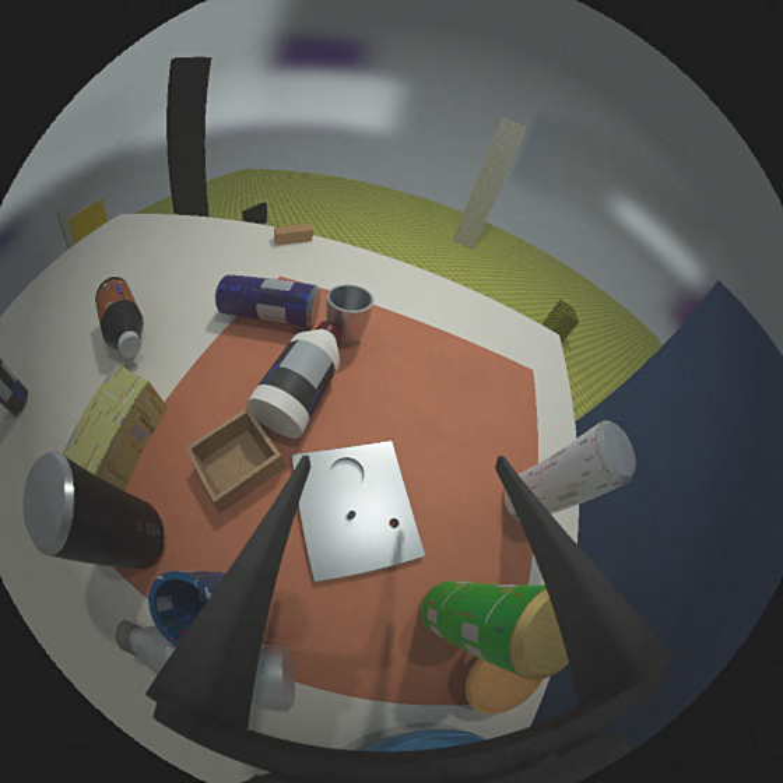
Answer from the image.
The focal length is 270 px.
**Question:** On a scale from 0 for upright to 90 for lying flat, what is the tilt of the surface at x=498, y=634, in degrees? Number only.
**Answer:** 0

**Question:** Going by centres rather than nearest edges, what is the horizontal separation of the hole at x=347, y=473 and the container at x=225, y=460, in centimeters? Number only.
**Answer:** 9.9

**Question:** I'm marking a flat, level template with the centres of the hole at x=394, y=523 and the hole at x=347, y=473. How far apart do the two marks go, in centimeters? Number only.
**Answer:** 5.9

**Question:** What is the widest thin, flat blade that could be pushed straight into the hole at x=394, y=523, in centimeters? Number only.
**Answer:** 0.9

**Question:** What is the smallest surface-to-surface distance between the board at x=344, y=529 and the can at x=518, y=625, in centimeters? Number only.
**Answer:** 3.0

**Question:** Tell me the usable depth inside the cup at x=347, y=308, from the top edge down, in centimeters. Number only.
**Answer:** 5.7

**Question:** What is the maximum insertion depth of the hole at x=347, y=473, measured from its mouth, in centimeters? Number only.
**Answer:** 0.6

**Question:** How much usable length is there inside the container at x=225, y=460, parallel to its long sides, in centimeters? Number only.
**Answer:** 6.1

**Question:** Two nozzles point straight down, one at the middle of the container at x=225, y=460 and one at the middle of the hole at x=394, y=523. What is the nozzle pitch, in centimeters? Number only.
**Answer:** 14.6

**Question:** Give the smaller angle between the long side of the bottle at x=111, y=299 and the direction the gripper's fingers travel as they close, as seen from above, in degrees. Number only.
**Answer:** 36

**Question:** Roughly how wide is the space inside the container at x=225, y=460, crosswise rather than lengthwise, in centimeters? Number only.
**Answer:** 4.8

